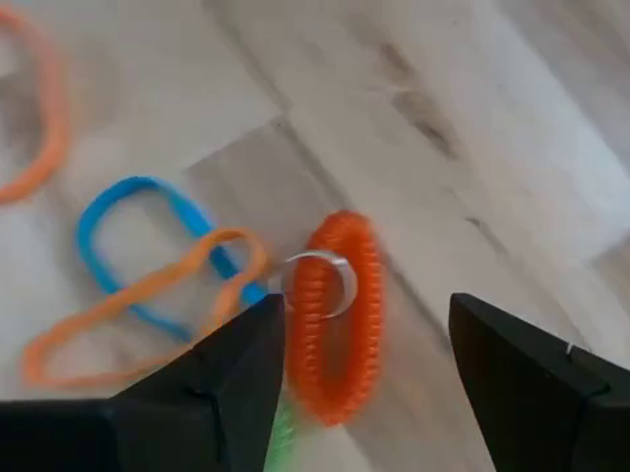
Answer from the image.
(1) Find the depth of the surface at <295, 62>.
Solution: Roughly 15.4 centimeters
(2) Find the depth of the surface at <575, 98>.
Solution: Roughly 15.1 centimeters
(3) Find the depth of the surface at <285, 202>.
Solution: Roughly 14.4 centimeters
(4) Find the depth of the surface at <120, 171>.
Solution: Roughly 14.6 centimeters
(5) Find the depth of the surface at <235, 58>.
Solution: Roughly 15.4 centimeters
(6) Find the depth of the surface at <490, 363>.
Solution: Roughly 8.2 centimeters
